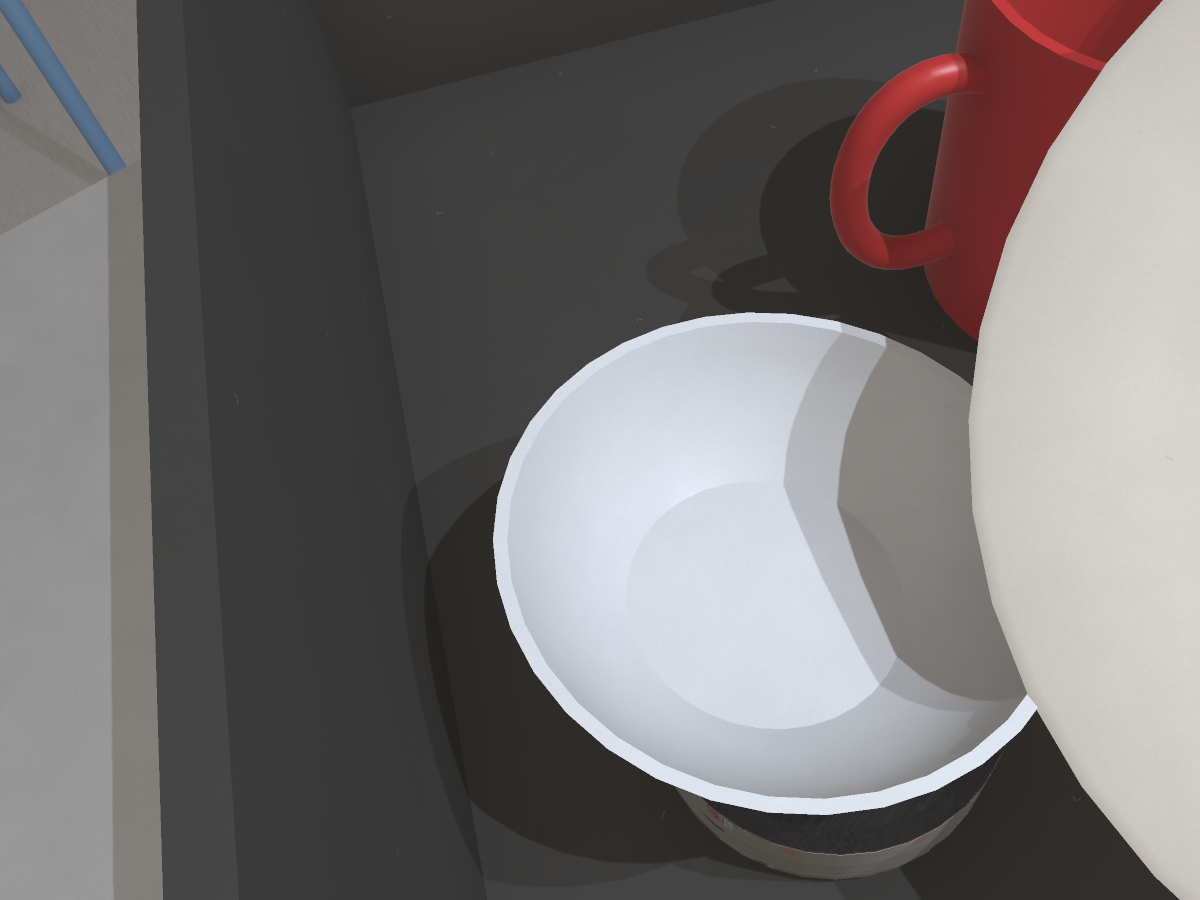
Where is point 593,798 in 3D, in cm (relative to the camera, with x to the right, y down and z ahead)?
(-0.2, 8.8, 29.8)

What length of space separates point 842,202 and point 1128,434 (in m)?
0.11

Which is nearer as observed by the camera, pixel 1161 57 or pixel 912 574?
pixel 1161 57

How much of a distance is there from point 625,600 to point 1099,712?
0.10 m

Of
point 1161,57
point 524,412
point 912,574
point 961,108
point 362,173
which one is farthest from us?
point 362,173

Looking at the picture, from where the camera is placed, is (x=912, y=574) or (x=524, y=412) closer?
(x=912, y=574)

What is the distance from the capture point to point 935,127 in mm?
403

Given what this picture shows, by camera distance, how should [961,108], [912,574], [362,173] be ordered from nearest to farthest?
[912,574] < [961,108] < [362,173]

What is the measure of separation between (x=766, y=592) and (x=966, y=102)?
0.452 ft

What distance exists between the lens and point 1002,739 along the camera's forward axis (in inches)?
8.79

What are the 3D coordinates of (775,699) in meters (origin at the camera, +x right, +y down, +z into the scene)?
(0.039, 0.055, 0.260)

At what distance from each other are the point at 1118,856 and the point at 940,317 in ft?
0.53

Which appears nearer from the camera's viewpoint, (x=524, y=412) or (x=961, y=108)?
(x=961, y=108)

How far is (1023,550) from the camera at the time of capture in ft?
0.77

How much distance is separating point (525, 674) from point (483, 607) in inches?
0.93

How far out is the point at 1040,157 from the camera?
287 mm

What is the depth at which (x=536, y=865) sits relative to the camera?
0.29 m

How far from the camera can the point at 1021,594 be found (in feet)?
0.76

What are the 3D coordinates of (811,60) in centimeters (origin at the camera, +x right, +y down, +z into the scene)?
(7.6, -14.1, 42.7)

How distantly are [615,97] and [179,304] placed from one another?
0.925ft

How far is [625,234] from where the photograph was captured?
1.293 feet

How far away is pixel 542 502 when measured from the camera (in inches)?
10.48

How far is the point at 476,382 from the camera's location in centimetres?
37.0
